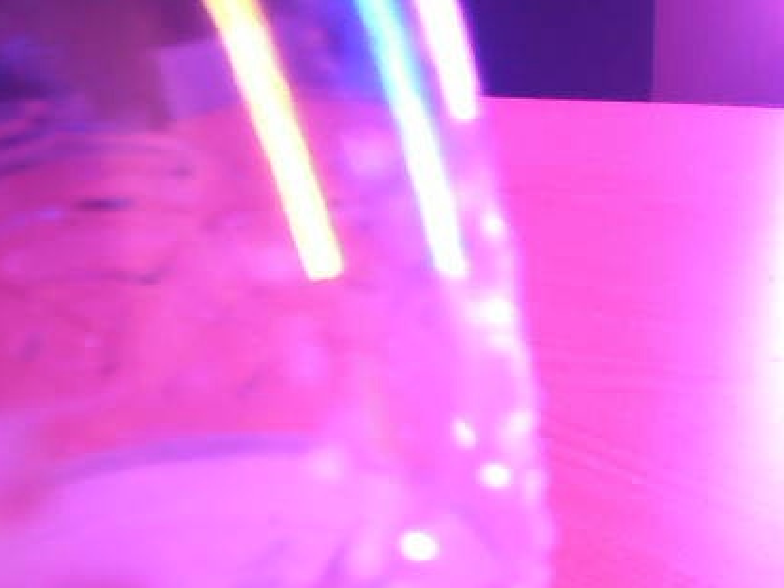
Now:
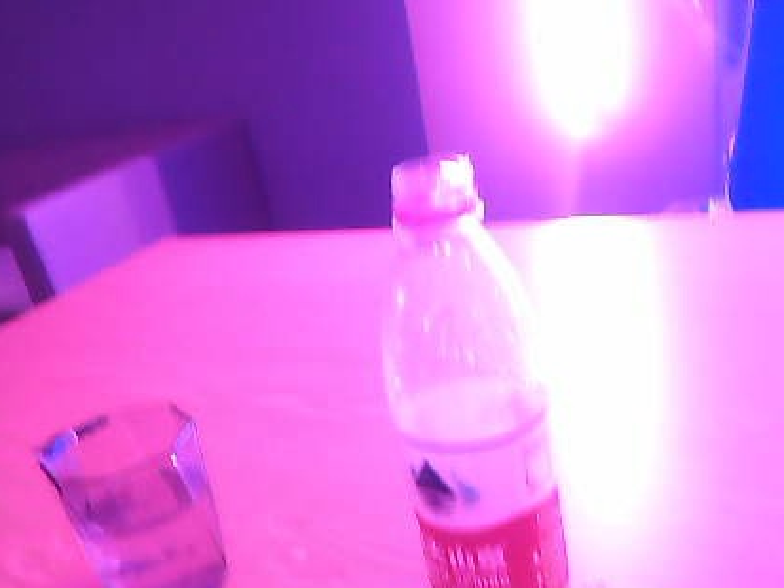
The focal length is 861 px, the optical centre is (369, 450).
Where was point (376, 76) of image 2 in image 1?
out of view
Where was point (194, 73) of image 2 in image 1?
out of view
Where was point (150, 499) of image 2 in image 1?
out of view
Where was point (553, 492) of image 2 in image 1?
out of view
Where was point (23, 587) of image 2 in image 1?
out of view
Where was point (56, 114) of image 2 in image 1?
out of view
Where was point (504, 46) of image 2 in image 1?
out of view
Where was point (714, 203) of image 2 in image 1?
out of view
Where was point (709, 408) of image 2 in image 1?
out of view
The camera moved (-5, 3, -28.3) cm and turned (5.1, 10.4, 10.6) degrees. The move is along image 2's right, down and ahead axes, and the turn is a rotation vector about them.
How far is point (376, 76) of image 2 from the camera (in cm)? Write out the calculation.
Same point in image 1: out of view, so can't triangulate
Estimated depth ≈ 214.6 cm
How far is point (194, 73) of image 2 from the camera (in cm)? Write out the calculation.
Same point in image 1: out of view, so can't triangulate
Estimated depth ≈ 235.9 cm
